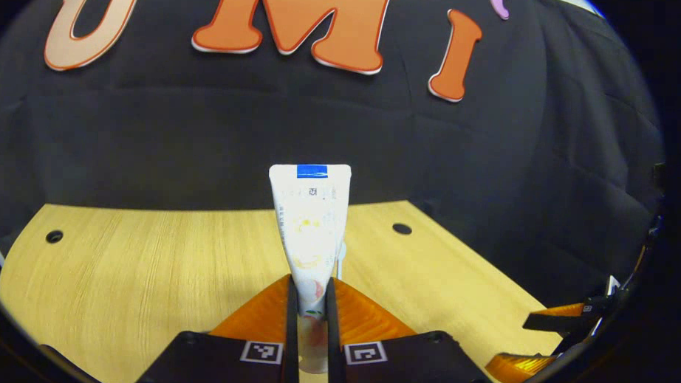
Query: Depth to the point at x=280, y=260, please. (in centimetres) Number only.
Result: 48.0
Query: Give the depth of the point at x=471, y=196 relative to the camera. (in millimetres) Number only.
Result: 1129
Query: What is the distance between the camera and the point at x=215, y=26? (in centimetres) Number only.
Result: 30.3
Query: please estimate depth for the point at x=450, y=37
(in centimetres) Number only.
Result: 53.3
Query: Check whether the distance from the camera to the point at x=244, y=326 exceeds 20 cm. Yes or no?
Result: no
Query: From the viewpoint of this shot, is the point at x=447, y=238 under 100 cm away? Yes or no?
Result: yes
